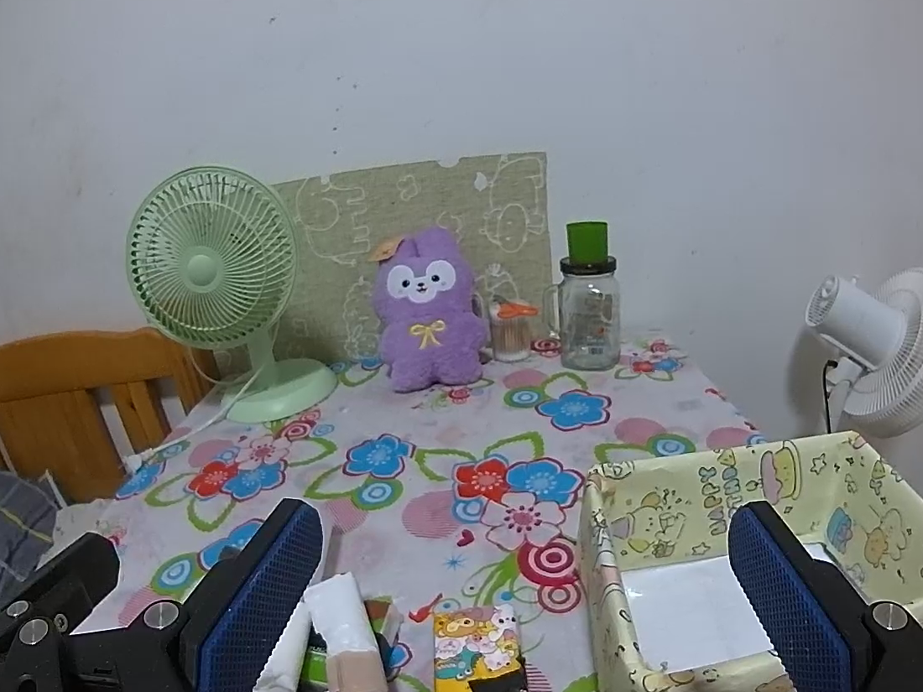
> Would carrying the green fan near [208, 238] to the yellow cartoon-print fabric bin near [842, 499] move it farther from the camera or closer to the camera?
Closer
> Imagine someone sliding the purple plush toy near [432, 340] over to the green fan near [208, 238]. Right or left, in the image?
Left
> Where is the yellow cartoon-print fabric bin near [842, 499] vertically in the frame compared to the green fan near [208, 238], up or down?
Down
